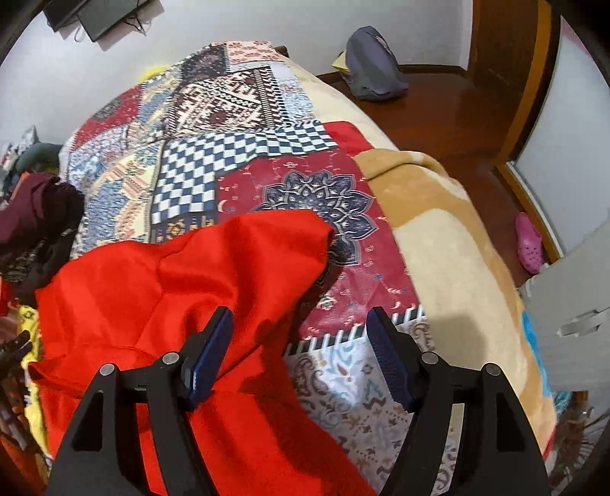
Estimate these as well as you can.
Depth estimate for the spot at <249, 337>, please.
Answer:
About 145 mm from the camera.
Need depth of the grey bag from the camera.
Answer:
Roughly 891 mm from the viewpoint.
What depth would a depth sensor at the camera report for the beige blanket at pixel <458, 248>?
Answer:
About 162 mm.
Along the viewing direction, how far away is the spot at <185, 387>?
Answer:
62 mm from the camera.
